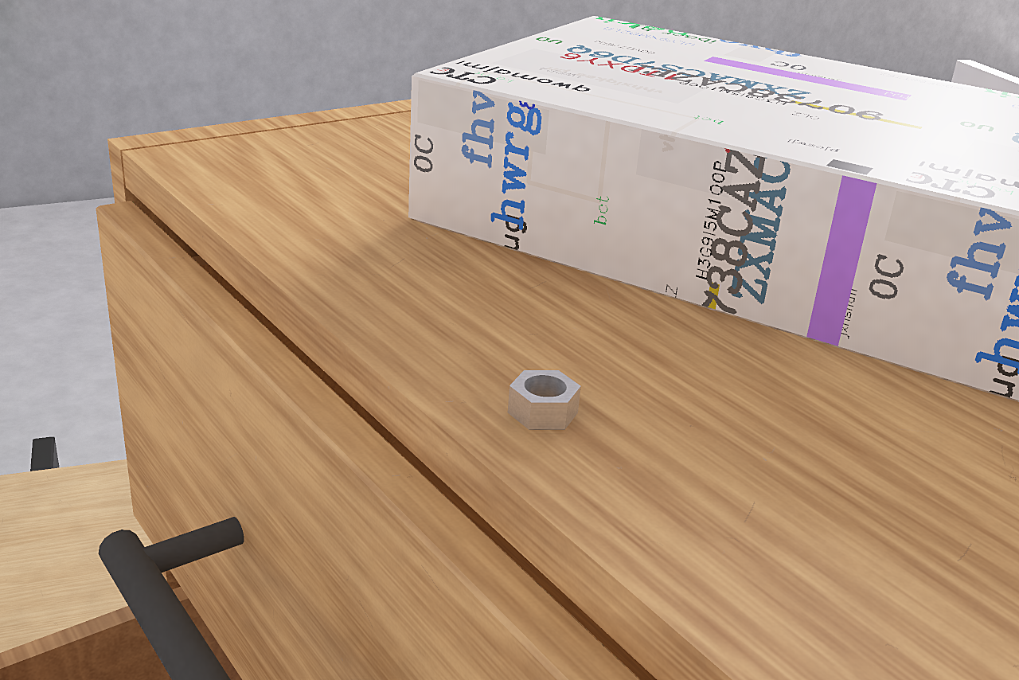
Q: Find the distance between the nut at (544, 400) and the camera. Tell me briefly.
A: Relative to the camera, the nut at (544, 400) sits at a depth of 21.7 centimeters.
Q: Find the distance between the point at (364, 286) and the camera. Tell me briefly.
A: Relative to the camera, the point at (364, 286) sits at a depth of 27.3 centimeters.
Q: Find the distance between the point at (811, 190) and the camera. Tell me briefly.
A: Relative to the camera, the point at (811, 190) sits at a depth of 24.8 centimeters.
